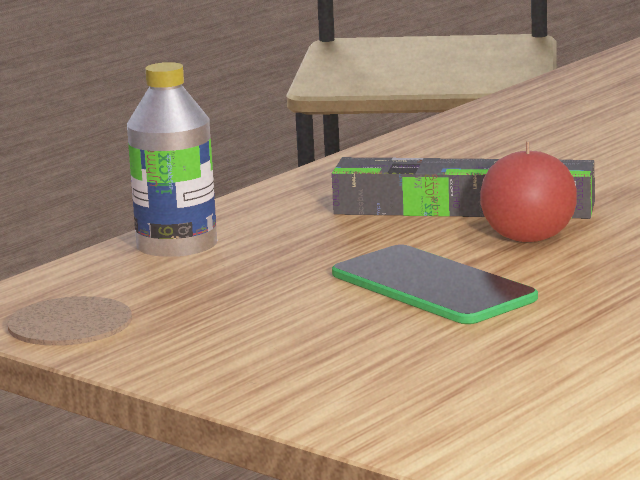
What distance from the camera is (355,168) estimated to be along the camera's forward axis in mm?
1757

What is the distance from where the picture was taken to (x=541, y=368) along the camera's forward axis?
4.660ft

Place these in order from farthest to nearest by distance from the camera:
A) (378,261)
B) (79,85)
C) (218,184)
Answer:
(79,85), (218,184), (378,261)

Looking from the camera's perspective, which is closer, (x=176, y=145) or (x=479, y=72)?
(x=176, y=145)

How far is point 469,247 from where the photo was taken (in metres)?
1.67

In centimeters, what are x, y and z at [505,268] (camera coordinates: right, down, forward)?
(14.4, 2.2, 161.5)

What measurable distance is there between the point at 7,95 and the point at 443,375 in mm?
4048

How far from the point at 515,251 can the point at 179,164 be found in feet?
0.90

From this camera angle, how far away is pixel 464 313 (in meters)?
1.50

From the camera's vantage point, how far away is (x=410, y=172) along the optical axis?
173.9 cm

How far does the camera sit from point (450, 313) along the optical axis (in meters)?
1.51

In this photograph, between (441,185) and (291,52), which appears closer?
(441,185)

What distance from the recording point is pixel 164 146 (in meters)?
1.65

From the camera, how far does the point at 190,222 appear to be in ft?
5.49

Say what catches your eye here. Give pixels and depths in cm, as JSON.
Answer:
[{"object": "bottle", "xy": [171, 168], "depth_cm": 165.5}, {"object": "coaster", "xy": [69, 320], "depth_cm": 154.0}]

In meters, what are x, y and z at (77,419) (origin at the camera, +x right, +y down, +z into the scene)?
(-0.388, 0.287, 3.338)

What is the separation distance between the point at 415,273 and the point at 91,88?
3.86 m

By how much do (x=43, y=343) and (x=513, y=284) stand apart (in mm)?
350
